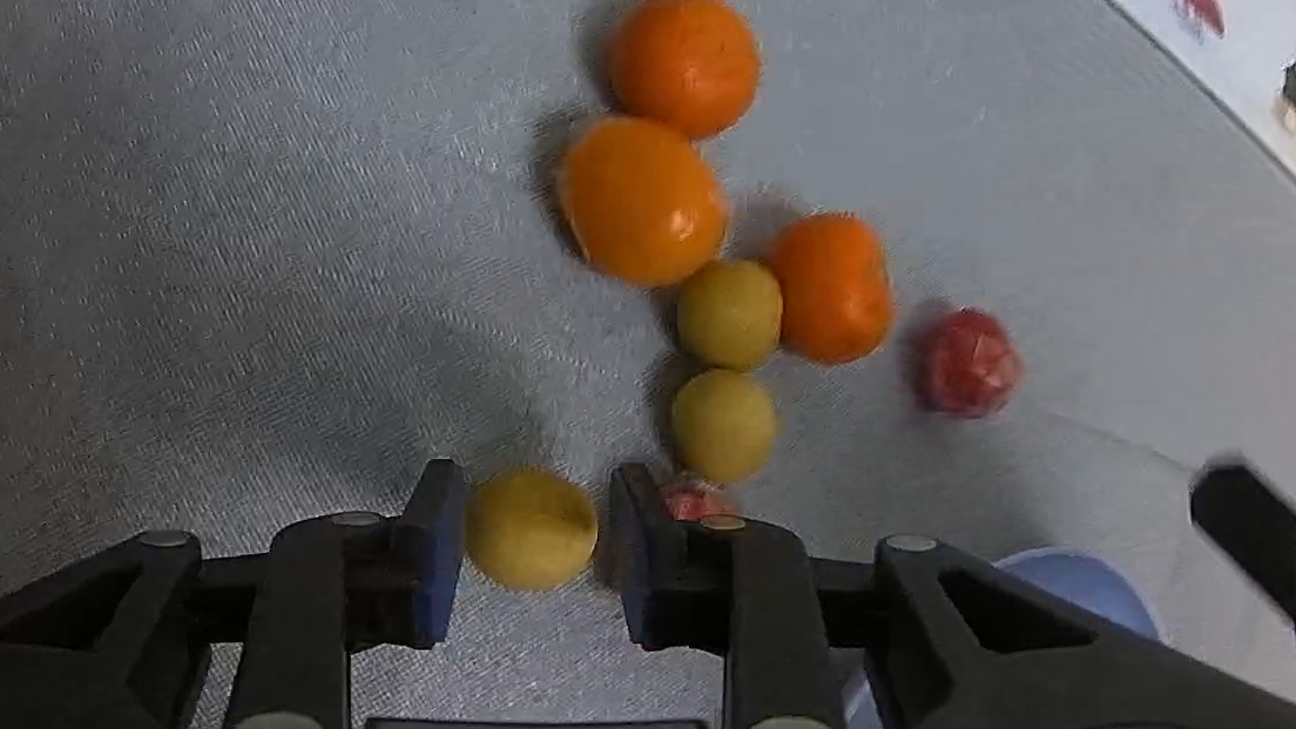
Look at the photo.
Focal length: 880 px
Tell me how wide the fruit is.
I'd put it at 3.6 cm.
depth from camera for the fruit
Estimated at 19.8 cm.
